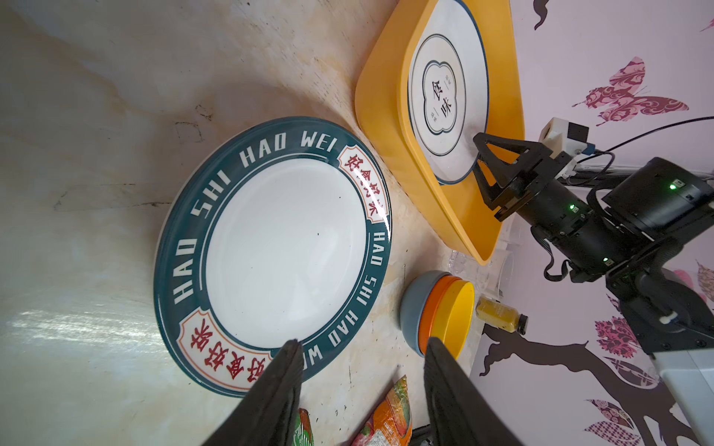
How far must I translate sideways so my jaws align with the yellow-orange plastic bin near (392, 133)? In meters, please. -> It comes to 0.030 meters right.
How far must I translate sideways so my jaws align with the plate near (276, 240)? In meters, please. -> It comes to 0.062 meters left.
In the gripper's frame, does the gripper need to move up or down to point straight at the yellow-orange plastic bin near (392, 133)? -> You'd move up.
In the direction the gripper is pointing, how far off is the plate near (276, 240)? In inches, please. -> 4.0 inches in the pointing direction.
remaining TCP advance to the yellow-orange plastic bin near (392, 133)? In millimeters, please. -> 152 millimeters.
